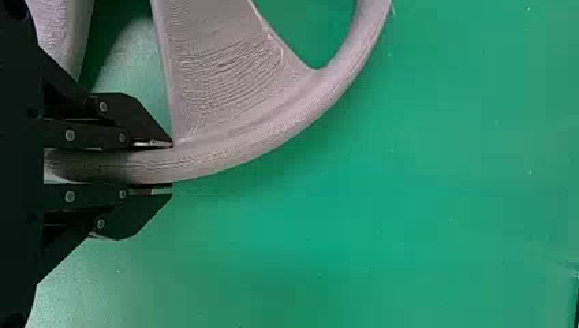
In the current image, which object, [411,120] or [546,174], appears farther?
[546,174]

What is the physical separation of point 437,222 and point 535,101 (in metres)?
0.160

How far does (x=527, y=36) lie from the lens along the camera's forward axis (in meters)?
0.292

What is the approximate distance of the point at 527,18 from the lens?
29.0 cm

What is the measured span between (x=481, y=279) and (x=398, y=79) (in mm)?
213

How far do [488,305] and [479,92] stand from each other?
0.211 metres

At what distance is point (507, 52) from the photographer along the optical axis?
28.7 centimetres

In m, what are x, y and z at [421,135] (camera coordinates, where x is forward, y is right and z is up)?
(0.276, 0.122, 0.029)

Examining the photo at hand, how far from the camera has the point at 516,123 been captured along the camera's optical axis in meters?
0.290

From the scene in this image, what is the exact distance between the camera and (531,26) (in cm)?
29.2

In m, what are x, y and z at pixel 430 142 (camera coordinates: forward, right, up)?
(0.277, 0.132, 0.023)

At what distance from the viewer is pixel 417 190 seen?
279mm

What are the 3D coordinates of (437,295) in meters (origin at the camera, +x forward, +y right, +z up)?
(0.286, 0.144, -0.126)

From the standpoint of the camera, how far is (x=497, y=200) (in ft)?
0.938

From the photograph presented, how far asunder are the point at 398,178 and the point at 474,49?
5.70 inches

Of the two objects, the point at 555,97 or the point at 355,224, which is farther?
the point at 555,97

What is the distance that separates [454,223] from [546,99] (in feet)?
0.533

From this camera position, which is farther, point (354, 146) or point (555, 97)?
point (555, 97)

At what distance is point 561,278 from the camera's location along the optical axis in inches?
11.88

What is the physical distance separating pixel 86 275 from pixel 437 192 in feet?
1.069

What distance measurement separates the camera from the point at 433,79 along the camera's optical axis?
0.274 m
